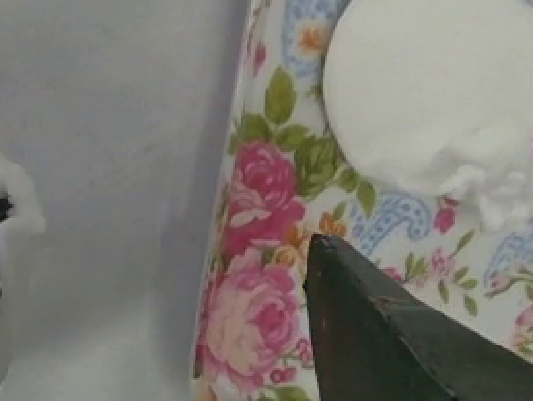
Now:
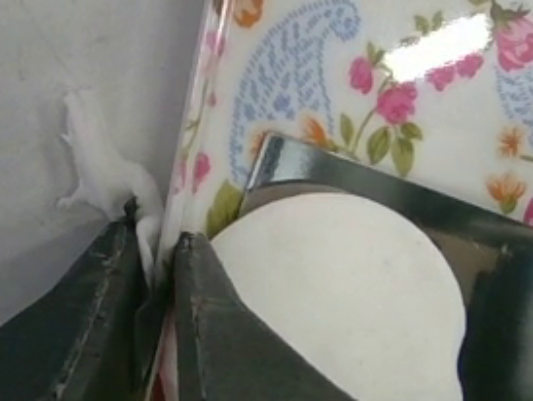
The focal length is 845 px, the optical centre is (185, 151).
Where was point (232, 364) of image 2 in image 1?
on the gripper
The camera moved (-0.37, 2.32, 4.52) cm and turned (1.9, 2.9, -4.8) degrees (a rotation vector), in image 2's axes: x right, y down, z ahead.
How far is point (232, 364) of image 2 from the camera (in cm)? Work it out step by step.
Same point in image 1: it moves with the camera, so can't triangulate
Estimated depth ~ 8.5 cm
